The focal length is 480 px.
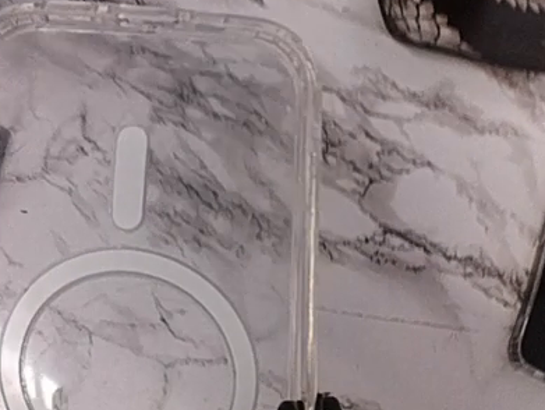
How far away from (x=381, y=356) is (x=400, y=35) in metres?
0.19

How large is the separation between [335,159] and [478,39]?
0.472ft

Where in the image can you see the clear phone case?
(134, 194)

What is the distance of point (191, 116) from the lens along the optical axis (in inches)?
10.47

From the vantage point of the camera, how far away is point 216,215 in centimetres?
25.1

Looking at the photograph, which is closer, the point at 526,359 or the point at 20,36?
the point at 526,359

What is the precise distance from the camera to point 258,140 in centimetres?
26.7

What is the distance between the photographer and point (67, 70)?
0.868 ft

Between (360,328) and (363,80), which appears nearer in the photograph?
(360,328)

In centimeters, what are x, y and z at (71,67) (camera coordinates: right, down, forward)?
(-12.2, -8.1, 26.5)

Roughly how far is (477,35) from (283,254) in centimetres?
20.8

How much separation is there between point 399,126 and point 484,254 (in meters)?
0.09

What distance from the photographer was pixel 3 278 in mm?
225

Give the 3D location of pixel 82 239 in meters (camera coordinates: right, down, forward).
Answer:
(-0.099, 0.018, 0.238)

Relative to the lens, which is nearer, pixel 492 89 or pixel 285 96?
pixel 285 96

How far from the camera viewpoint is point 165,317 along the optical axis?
0.23 m

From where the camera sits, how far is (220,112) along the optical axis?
0.883 ft

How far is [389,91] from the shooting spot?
29.0 cm
